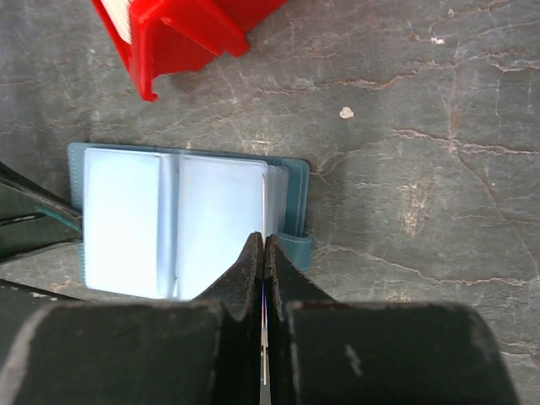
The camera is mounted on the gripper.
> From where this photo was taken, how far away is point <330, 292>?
About 19.8 centimetres
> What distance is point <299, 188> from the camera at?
About 19.3 centimetres
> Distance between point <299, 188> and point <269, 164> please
About 2.3 centimetres
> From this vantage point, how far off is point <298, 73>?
About 18.5 centimetres
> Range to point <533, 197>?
About 16.2 centimetres
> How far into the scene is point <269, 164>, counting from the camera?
About 19.7 centimetres
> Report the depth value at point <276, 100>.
About 19.1 centimetres
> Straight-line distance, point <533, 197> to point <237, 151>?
About 15.8 centimetres
